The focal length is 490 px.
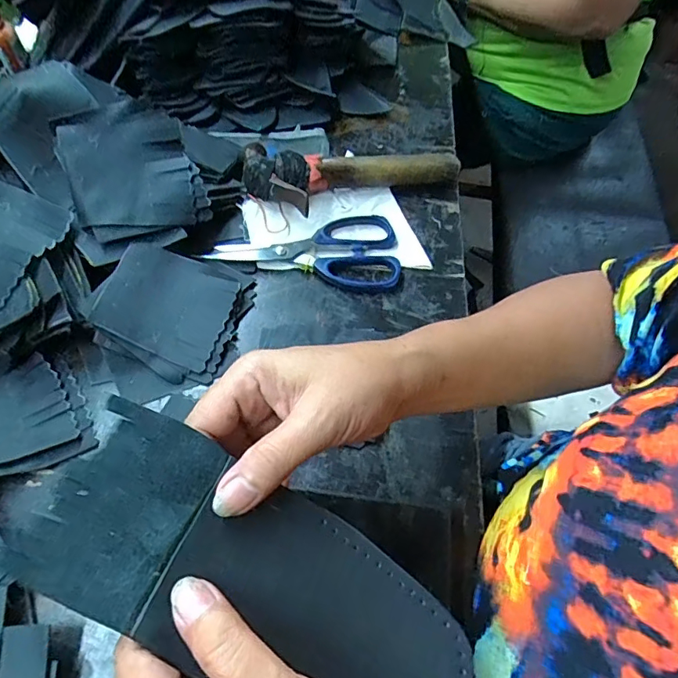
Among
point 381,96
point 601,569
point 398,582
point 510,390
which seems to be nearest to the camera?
point 601,569

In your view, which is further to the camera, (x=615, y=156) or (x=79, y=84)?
(x=615, y=156)

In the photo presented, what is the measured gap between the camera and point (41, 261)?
1.221ft

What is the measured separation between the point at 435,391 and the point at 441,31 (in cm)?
59.4

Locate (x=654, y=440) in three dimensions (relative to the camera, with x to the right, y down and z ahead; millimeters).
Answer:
(134, 43, 207)

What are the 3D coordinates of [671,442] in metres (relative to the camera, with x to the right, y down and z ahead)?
(0.137, 0.043, 0.201)

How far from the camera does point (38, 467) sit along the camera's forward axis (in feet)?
1.144

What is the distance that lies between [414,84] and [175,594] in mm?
620

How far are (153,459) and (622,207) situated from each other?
87.1cm

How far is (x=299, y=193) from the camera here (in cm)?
43.7

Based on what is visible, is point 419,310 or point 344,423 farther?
point 419,310

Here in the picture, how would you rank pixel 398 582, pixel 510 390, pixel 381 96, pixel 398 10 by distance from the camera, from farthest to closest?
pixel 398 10 > pixel 381 96 > pixel 510 390 > pixel 398 582

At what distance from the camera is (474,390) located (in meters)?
0.308

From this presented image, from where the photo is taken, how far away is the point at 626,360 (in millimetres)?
319

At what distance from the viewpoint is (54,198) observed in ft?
1.296

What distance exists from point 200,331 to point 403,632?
0.268 metres

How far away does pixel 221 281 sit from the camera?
0.422 metres

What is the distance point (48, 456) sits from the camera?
1.157 feet

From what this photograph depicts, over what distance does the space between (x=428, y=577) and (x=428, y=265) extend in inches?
10.77

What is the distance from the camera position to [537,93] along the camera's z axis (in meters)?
0.809

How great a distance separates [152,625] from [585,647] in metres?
0.188

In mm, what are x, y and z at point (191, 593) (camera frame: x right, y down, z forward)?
(-60, 104, 199)

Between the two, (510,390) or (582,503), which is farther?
(510,390)
